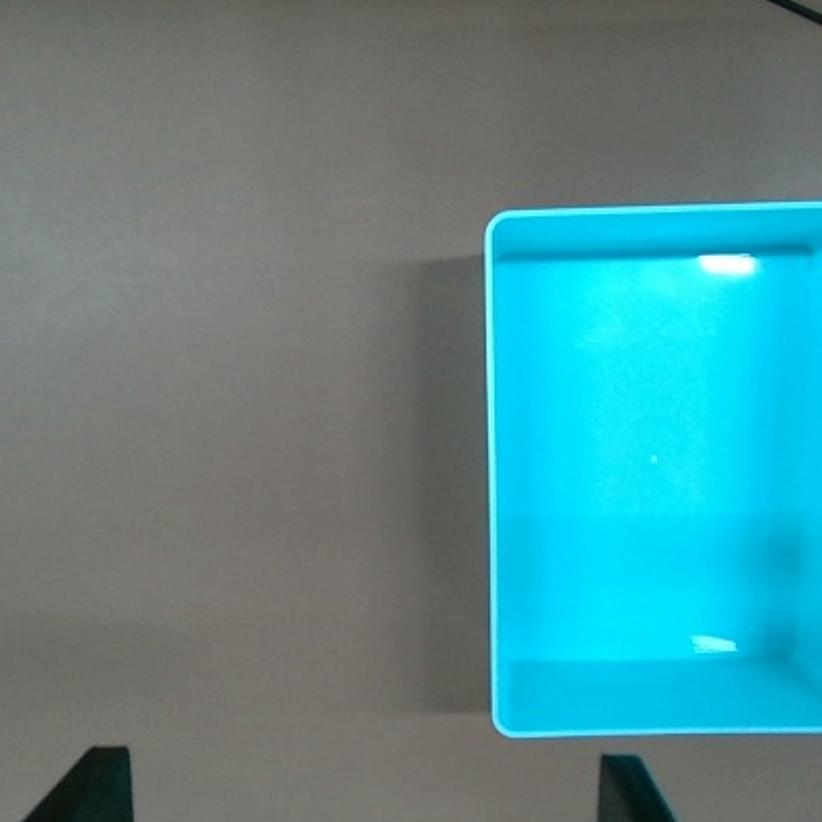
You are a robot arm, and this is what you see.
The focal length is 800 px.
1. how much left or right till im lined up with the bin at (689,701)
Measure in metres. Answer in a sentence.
To line the gripper up with the bin at (689,701), it needs to move 0.192 metres right.
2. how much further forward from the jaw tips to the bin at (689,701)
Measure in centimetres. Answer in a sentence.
Only counting the approach direction, the bin at (689,701) is forward of the fingertip plane by 35.6 centimetres.
